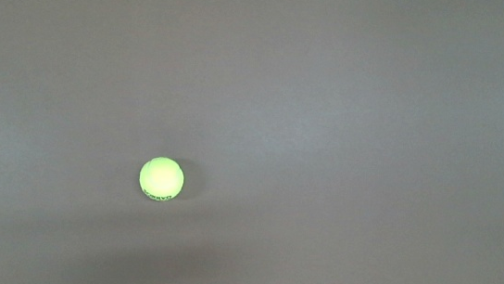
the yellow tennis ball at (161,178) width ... 6.5 cm
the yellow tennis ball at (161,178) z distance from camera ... 53.4 cm
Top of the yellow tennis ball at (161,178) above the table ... 5.9 cm
